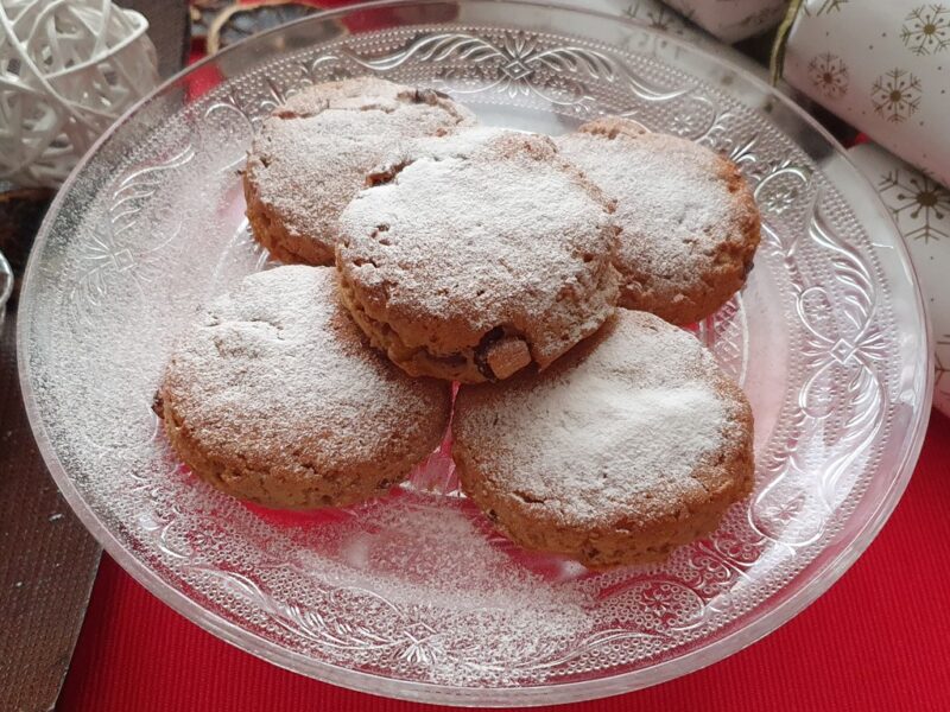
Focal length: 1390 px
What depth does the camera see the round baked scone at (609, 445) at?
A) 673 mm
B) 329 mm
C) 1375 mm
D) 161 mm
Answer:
B)
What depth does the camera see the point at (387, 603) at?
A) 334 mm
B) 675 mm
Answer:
A)
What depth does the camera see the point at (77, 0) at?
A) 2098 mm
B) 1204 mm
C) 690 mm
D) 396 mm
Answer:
D)
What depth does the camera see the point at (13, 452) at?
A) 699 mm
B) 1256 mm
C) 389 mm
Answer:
C)
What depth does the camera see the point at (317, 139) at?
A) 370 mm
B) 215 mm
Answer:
A)
